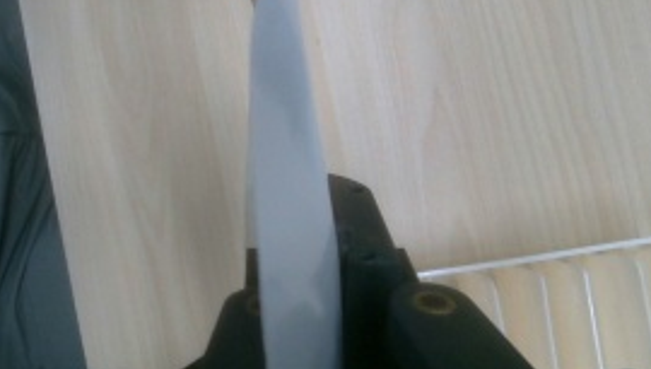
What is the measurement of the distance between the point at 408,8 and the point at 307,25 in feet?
0.227

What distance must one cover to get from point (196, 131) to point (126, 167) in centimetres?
5.1

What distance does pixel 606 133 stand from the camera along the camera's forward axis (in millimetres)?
371

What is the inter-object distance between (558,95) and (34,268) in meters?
0.397

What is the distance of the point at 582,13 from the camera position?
37.4 cm

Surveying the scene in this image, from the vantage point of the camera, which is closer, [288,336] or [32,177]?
[288,336]

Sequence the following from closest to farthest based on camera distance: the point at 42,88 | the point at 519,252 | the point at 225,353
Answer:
the point at 225,353, the point at 42,88, the point at 519,252

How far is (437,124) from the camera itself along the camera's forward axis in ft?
1.171

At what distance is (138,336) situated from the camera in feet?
1.068

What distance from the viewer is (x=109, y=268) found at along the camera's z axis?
1.070 feet

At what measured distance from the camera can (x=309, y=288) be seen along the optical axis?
2.94 inches

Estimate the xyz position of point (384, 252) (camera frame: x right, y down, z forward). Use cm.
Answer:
(0.9, 1.1, 8.4)

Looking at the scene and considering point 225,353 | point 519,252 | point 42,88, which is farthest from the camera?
point 519,252

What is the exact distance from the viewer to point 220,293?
333 millimetres

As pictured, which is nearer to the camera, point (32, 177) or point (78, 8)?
point (78, 8)

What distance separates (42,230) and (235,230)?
16.8 centimetres

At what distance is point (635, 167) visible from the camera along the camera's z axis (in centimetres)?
37.2

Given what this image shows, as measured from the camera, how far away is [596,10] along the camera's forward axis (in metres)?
0.375

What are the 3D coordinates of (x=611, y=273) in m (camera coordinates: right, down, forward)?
(0.154, 0.048, 0.302)

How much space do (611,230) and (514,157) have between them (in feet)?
0.262

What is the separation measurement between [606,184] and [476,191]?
8.9 cm

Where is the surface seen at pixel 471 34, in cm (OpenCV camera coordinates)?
(9.7, -10.1, 36.4)

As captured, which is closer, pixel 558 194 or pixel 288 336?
pixel 288 336
